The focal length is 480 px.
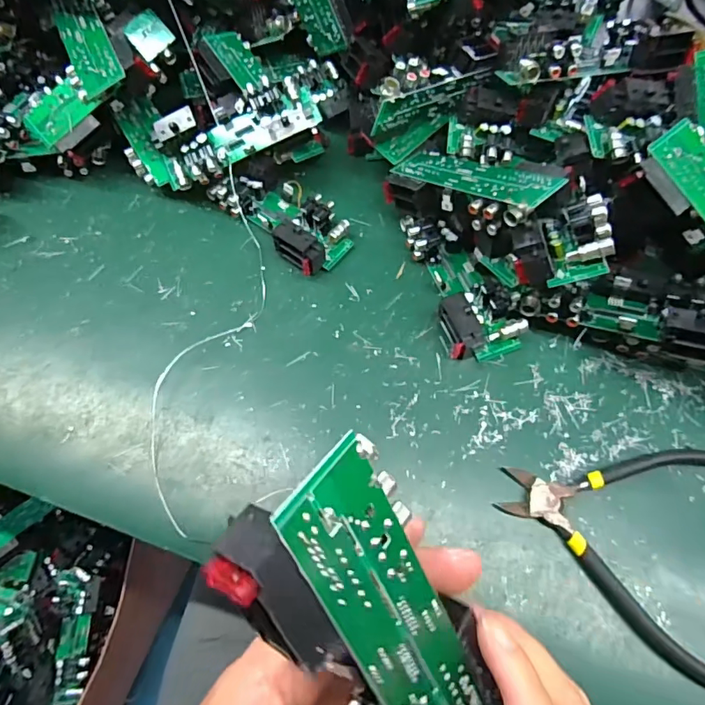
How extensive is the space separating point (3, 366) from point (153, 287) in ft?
0.403

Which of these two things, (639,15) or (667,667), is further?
(639,15)

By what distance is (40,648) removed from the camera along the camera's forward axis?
2.147ft

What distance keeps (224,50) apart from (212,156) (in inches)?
4.40

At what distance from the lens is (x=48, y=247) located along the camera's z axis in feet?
1.339

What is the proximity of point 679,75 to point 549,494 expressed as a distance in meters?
0.315

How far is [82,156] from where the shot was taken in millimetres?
413

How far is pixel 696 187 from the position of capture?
0.316 metres

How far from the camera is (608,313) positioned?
1.162 feet

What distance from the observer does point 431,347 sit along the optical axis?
1.223ft

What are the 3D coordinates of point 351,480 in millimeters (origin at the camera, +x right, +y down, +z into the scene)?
(-1, 38, 151)

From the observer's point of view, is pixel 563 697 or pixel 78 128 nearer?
pixel 563 697

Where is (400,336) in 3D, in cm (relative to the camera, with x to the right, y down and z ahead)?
(3.7, -1.4, 37.7)

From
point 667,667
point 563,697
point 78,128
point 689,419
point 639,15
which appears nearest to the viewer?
point 563,697

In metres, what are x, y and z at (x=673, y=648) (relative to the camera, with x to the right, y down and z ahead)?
(0.177, 0.161, 0.291)

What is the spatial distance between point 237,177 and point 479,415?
0.940ft

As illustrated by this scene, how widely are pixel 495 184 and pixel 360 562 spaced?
27.5 centimetres

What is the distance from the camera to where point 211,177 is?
40.4 centimetres

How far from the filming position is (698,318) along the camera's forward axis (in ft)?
1.021

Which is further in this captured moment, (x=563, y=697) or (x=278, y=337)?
(x=278, y=337)

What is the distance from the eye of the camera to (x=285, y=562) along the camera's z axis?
0.135 meters

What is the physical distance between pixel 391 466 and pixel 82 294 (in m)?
0.284

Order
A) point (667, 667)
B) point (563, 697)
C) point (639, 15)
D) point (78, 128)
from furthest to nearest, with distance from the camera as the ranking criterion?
point (639, 15) > point (78, 128) > point (667, 667) > point (563, 697)
